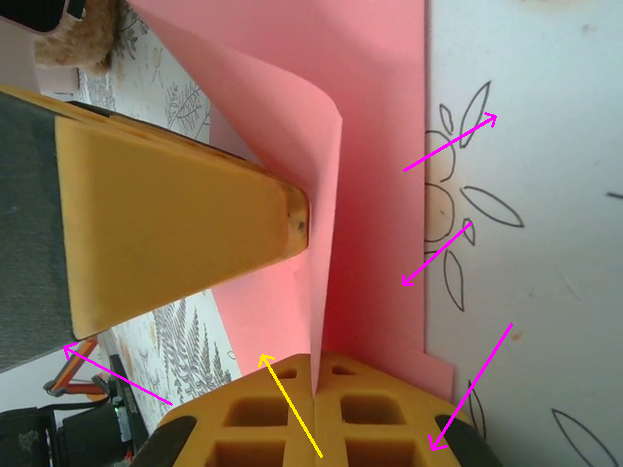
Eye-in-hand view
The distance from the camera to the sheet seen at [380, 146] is 7 centimeters.
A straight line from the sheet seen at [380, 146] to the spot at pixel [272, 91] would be 3 centimeters long.
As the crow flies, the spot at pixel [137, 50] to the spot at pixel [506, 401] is 24 centimeters.
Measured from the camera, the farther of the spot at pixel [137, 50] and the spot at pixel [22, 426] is the spot at pixel [22, 426].
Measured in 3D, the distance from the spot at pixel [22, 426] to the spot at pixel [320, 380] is 45 centimeters.
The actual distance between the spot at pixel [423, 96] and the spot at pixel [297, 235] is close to 4 centimeters.
